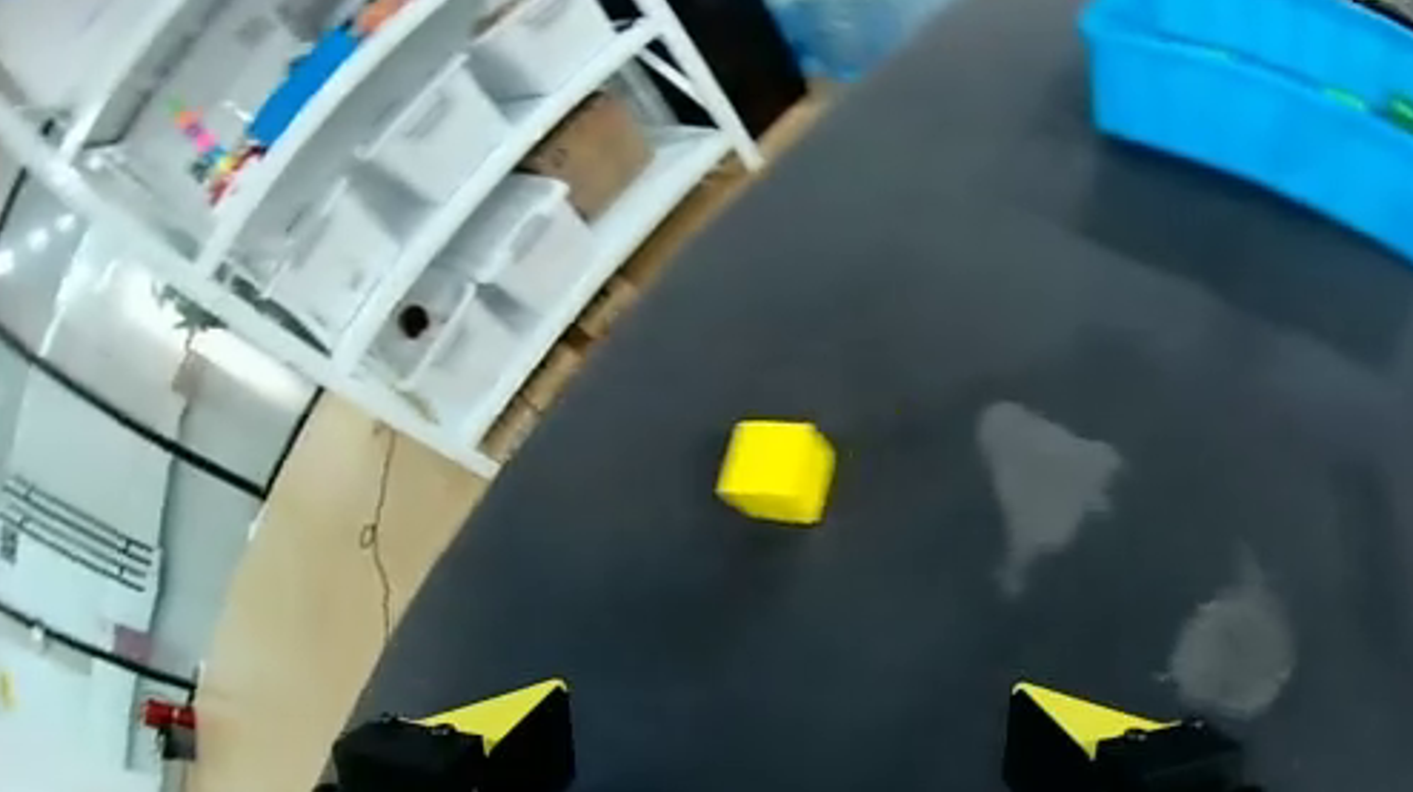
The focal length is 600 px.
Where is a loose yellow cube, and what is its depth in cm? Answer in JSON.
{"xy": [779, 470], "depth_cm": 22.6}
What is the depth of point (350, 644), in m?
1.487
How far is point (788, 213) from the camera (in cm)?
33.0
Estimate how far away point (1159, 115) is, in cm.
22.5
